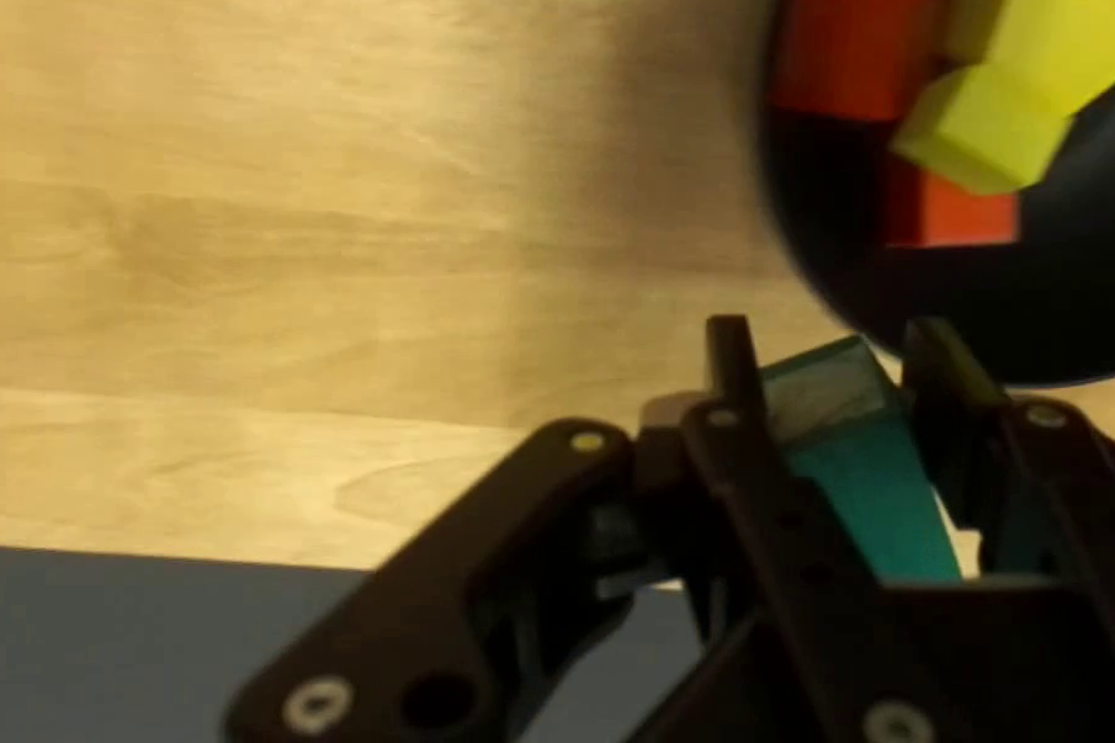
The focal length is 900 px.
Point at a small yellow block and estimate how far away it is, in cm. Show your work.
Location: (980, 131)
Opposite edges: (922, 94), (1046, 167)
Span in pixels = √((1046 - 922)² + (167 - 94)²) = 144 px
Real span ≈ 3.5 cm
Distance = focal length · real span / span in pixels = 900 · 3.5 / 144 = 21.9 cm
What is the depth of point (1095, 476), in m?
0.11
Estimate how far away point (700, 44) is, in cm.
27.5
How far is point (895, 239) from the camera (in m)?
0.27
